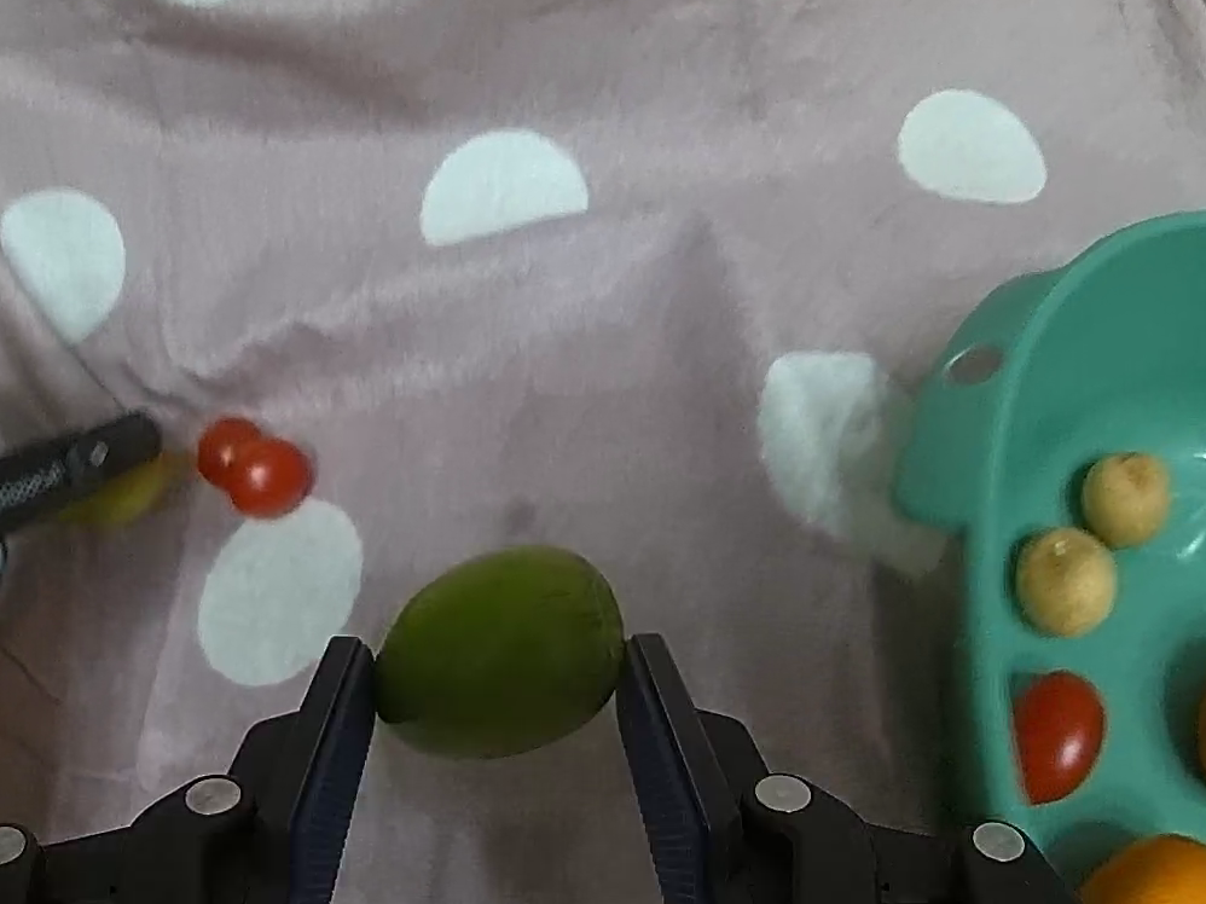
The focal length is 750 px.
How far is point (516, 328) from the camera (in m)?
0.255
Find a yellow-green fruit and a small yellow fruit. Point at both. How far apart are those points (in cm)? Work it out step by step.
Yellow-green fruit: pixel (505, 656), depth ~ 10.5 cm
Small yellow fruit: pixel (1062, 580), depth ~ 13.8 cm
Difference in the image plane ~ 13.2 cm
Depth difference = 13.8 - 10.5 = 3.3 cm
Straight-line distance = sqrt(difference in the image plane**2 + depth difference**2) = sqrt(13.2**2 + 3.3**2) = 13.6 cm
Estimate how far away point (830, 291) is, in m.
0.211
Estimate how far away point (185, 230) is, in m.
0.289
